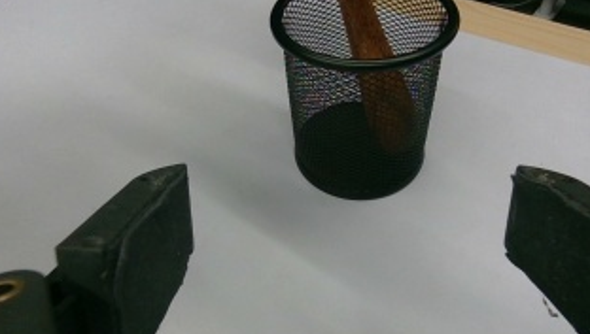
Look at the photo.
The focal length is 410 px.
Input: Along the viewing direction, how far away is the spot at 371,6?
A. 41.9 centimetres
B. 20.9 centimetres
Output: B
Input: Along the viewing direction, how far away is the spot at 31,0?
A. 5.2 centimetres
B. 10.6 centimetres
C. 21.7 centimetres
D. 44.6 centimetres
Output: D
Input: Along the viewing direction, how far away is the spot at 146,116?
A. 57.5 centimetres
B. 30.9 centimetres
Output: B
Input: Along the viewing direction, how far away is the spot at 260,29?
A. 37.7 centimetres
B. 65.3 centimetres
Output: A
